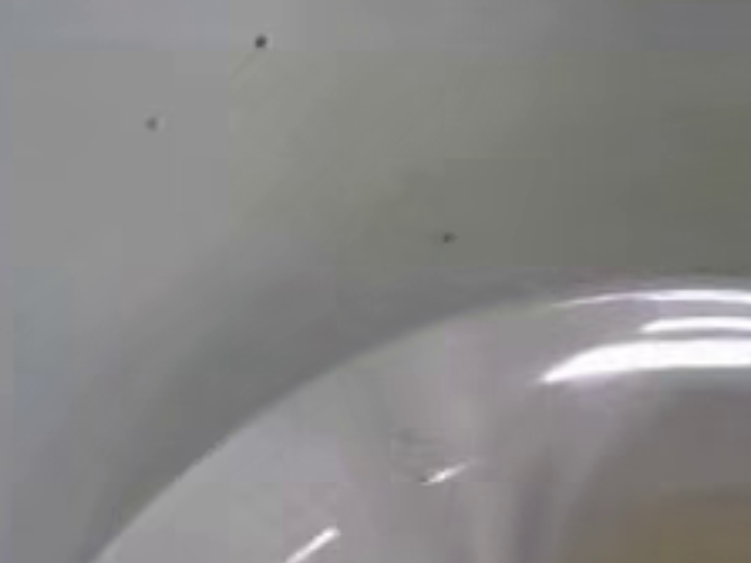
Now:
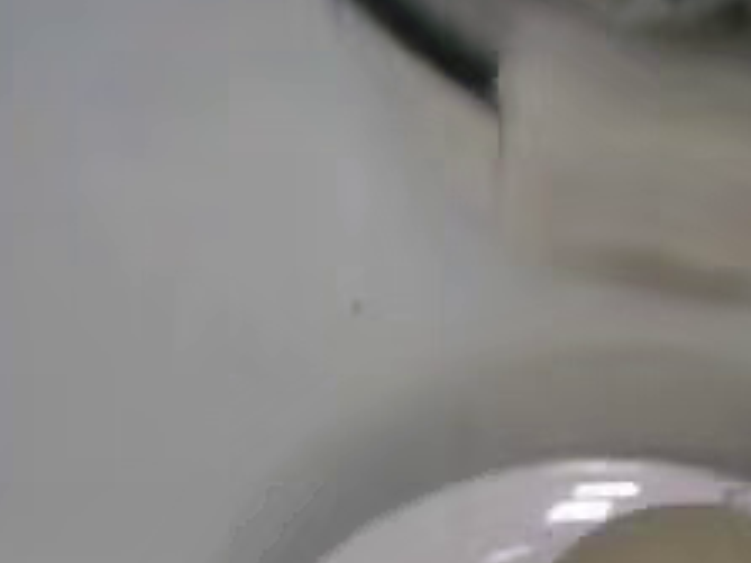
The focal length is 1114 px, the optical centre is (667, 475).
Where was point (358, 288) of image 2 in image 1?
[253, 1]
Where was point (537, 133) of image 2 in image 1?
out of view
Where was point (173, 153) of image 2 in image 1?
out of view
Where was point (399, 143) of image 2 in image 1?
out of view
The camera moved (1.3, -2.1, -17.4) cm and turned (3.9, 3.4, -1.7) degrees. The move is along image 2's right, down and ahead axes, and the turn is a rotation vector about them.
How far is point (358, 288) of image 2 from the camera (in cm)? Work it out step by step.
Same point in image 1: (253, 1)
Lens distortion: small
Corrected for the turn = (253, 1) rotated by (-3.9, -3.4, 1.7) degrees = (202, 65)
Parallax in y = 65 - 288 = -223 px
Pixels from centre = 65 - 475 = -410 px
Depth = (focal length * move down - pixels from centre * move ahead) / parallax = (1114 * (-2.1) - (-410) * (-17.4)) / (-223) = (-2339.4 - 7134) / (-223) = -9473.4 / (-223) = 42.5 cm
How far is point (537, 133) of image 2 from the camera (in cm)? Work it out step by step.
Same point in image 1: out of view, so can't triangulate
Estimated depth ~ 23.3 cm
